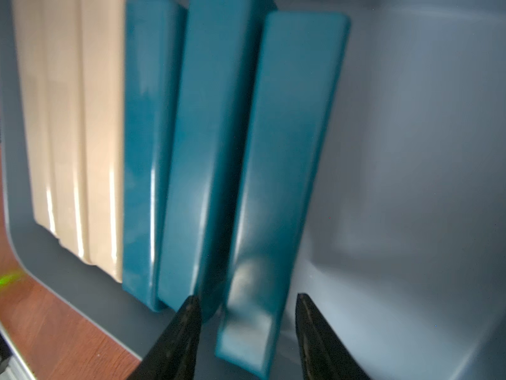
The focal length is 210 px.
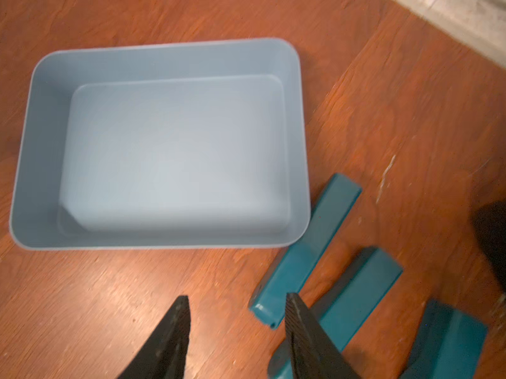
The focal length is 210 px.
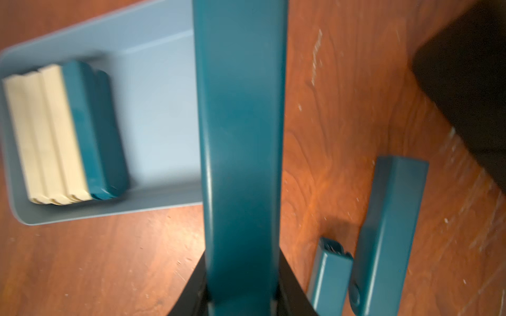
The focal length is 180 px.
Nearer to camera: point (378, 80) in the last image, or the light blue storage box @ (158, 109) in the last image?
Point (378, 80) in the last image
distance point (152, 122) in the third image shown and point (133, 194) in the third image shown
About 8.7 centimetres
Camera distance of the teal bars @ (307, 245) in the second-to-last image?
About 18.6 centimetres
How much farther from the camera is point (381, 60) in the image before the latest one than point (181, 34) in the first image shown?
16.5 centimetres
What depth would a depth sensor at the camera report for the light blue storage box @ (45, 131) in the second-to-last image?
About 21.0 centimetres
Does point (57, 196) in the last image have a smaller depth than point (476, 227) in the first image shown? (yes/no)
No
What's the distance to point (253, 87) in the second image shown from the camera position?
About 24.3 centimetres
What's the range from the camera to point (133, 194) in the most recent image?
About 22.0 centimetres
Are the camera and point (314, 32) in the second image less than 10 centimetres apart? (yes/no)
No
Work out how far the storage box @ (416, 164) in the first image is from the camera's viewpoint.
About 9.0 centimetres
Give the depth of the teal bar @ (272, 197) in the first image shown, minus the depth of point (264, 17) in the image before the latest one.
-18.0 centimetres
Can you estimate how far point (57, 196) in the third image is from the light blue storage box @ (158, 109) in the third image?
About 14.5 centimetres
